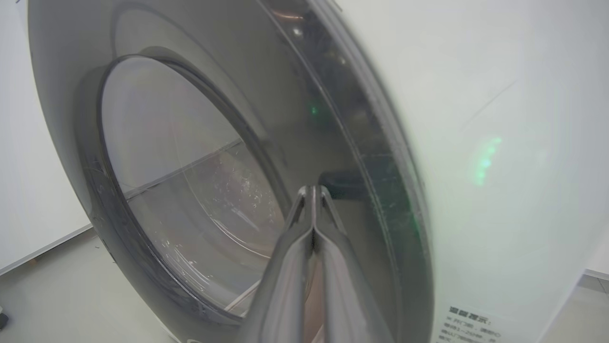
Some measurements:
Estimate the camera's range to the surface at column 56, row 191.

75.9 cm

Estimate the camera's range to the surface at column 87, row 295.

63.8 cm

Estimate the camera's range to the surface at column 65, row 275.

69.7 cm

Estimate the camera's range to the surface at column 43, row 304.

60.4 cm

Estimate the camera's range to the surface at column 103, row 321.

57.3 cm

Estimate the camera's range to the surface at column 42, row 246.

75.4 cm

